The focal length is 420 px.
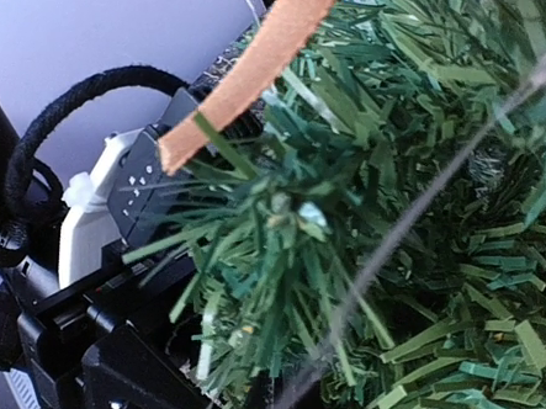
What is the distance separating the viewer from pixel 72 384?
138mm

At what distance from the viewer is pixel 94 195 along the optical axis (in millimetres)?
128

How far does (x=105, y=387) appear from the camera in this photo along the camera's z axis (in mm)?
129

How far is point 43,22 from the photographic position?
0.527 m

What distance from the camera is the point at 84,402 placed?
144mm

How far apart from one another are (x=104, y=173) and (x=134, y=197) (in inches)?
0.55

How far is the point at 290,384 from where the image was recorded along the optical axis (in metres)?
0.082

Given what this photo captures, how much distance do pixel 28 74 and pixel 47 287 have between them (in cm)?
51.9

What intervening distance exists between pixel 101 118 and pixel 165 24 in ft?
0.673

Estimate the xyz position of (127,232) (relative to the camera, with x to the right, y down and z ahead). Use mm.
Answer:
(-46, 9, 128)

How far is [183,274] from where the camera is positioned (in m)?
0.166

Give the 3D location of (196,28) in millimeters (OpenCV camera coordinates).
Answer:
(-146, -330, 741)

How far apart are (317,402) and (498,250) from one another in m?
0.062

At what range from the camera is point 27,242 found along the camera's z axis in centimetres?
16.5

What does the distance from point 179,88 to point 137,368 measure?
0.302 feet

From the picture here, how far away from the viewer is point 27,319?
12.8cm

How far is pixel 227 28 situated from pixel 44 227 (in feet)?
2.362

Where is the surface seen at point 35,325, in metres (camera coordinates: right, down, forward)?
(-0.082, 0.043, 0.127)
